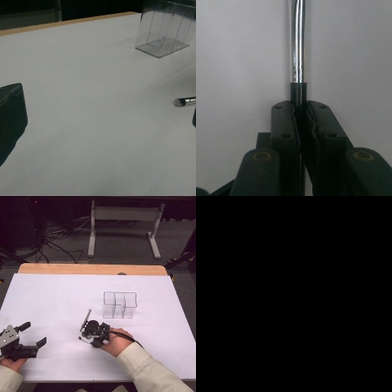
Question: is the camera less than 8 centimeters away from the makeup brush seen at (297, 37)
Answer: Nope

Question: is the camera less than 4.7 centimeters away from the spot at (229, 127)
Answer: Nope

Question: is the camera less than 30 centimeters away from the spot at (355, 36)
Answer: Yep

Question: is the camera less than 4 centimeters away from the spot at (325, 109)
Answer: Nope

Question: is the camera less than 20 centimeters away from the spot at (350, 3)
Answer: Yep

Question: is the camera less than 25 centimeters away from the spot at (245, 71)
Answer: Yep

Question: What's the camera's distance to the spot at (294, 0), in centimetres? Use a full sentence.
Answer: From the viewpoint of this photo, the spot at (294, 0) is 10.1 centimeters away.

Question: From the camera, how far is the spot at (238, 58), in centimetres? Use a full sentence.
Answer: The z-distance from the camera to the spot at (238, 58) is 11.0 centimeters.

